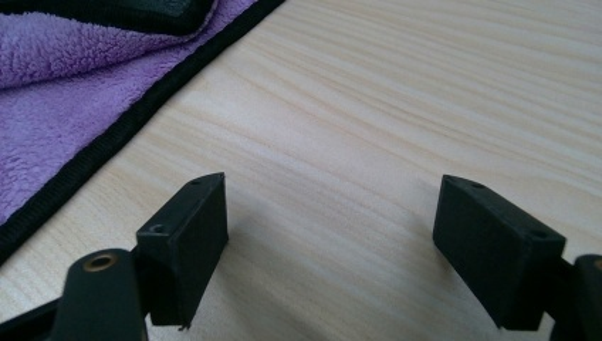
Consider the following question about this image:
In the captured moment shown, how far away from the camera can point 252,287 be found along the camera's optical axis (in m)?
0.10

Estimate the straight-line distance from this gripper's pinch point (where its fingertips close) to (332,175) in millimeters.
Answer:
7

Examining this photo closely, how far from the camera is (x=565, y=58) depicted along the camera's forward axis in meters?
0.15

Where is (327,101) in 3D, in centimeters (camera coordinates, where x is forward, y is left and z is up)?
(13.4, -1.2, 3.0)

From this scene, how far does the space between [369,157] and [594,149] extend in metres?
0.09

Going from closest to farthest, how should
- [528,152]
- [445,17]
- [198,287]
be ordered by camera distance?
[198,287] < [528,152] < [445,17]

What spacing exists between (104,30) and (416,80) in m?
0.14

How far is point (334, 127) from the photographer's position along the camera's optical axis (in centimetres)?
12.7

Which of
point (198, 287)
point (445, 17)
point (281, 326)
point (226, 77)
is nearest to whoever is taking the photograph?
point (198, 287)

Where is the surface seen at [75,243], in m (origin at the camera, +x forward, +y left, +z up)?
(0.103, 0.076, -0.025)

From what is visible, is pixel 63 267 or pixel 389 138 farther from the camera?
pixel 389 138

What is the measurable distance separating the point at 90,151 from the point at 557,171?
0.18 meters

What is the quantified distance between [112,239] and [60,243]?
0.02 meters

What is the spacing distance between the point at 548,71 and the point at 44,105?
225 millimetres

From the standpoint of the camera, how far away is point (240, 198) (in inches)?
4.40

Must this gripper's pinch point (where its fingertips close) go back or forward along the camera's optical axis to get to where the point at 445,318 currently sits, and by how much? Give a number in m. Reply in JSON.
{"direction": "back", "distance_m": 0.021}

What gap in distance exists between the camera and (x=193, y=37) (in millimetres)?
148

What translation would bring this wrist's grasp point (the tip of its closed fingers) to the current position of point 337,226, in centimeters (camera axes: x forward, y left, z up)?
(-0.6, -0.4, -1.3)

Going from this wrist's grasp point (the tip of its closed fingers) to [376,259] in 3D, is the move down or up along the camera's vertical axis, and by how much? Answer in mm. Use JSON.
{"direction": "down", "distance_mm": 22}

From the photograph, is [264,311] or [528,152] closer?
[264,311]

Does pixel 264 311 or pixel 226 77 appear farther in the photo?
pixel 226 77

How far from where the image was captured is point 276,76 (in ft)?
0.47

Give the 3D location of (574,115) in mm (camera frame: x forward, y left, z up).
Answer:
(129, -115, 23)

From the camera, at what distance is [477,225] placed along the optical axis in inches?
2.84

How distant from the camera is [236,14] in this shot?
0.523ft

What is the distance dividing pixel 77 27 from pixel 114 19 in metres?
0.01

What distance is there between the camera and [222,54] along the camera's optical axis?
0.494ft
